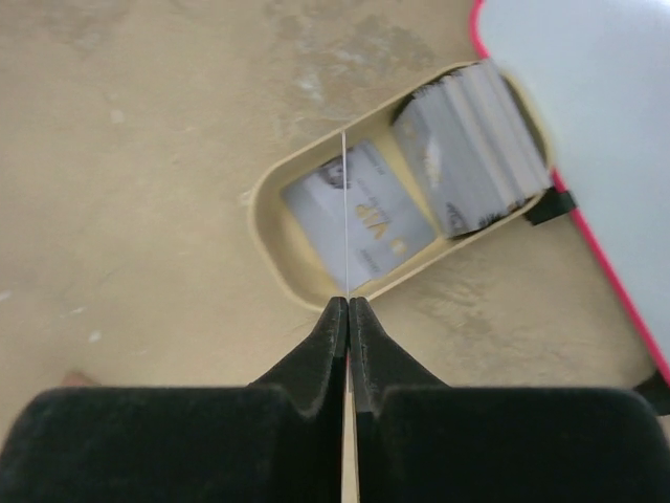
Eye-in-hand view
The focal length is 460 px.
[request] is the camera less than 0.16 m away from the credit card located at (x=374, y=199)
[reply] no
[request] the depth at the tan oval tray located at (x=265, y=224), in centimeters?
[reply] 29.9 cm, roughly.
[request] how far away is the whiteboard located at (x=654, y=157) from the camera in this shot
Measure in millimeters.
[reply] Approximately 259 mm.
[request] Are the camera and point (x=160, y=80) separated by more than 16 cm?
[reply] yes
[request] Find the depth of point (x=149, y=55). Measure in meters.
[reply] 0.324 m, roughly.
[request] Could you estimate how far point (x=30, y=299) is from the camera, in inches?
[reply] Roughly 12.9 in.
